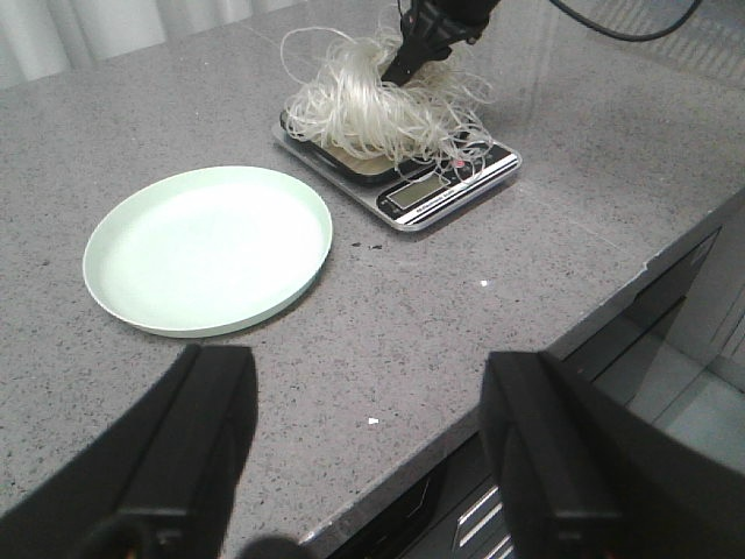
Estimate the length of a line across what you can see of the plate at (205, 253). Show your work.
True size ≈ 17.9 cm
Edge pixels: (86, 282), (331, 221)
Size in pixels = √((331 - 86)² + (282 - 221)²) = 252 px
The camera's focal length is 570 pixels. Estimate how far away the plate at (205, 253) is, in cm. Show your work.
Depth = focal length × true size / size in pixels = 570 × 17.9 / 252 = 40.5 cm
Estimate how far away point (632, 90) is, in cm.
62.7
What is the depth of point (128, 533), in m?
0.069
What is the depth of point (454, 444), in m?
0.353
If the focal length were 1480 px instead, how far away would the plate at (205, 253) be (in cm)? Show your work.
Depth = focal length × true size / size in pixels = 1480 × 17.9 / 252 = 105.1 cm
